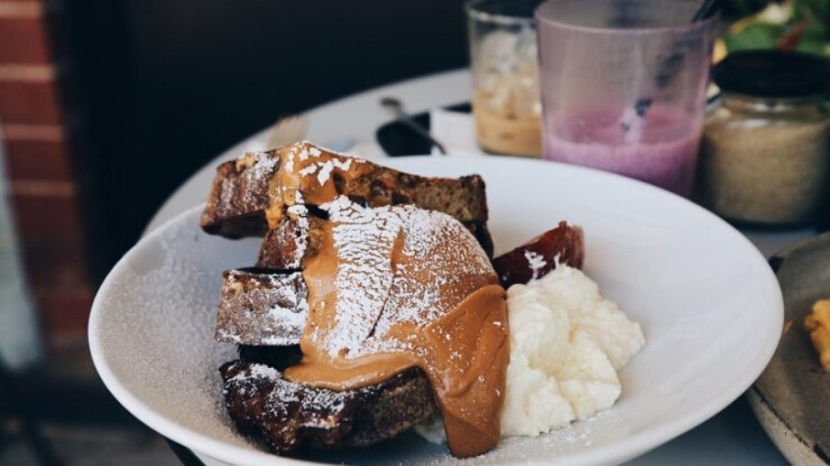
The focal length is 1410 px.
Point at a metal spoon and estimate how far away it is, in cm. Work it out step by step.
Pixel: (409, 121)
Edges: (381, 98), (446, 153)
Size in pixels = sqrt((446 - 381)**2 + (153 - 98)**2) = 85 px
Actual size ~ 4.7 cm
Depth = focal length * actual size / size in pixels = 1410 * 4.7 / 85 = 78.0 cm
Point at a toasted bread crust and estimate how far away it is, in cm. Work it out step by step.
Pixel: (365, 189)
Edges: (212, 191), (484, 189)
Size in pixels = sqrt((484 - 212)**2 + (191 - 189)**2) = 272 px
Actual size ~ 10.1 cm
Depth = focal length * actual size / size in pixels = 1410 * 10.1 / 272 = 52.4 cm
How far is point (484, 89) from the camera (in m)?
0.75
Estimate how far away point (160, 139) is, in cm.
112.2
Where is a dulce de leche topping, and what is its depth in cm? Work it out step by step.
Pixel: (408, 314)
Edges: (322, 206), (499, 433)
Size in pixels = sqrt((499 - 322)**2 + (433 - 206)**2) = 288 px
Actual size ~ 9.6 cm
Depth = focal length * actual size / size in pixels = 1410 * 9.6 / 288 = 47.0 cm
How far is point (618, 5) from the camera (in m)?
0.67
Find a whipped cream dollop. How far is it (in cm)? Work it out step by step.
Pixel: (561, 354)
Edges: (506, 435), (599, 292)
Size in pixels = sqrt((599 - 506)**2 + (435 - 292)**2) = 171 px
Actual size ~ 5.9 cm
Depth = focal length * actual size / size in pixels = 1410 * 5.9 / 171 = 48.6 cm
